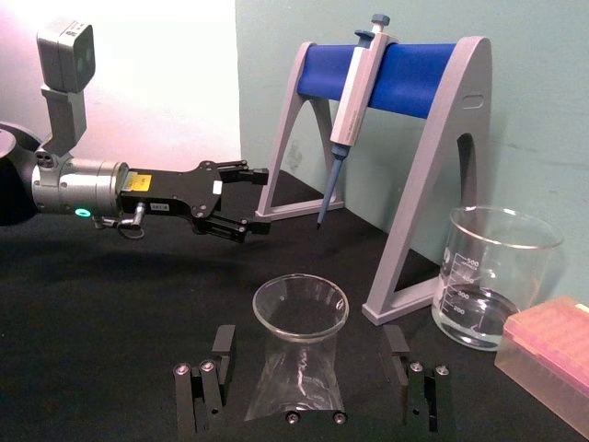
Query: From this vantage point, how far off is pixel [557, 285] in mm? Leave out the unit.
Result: 361
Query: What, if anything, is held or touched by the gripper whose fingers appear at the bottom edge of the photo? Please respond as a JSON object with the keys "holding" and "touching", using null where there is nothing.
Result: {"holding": null, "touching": null}
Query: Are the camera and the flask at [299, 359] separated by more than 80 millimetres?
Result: Yep
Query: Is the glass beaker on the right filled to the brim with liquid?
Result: No, it is not.
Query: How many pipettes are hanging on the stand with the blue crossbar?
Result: There is one pipette hanging on the stand.
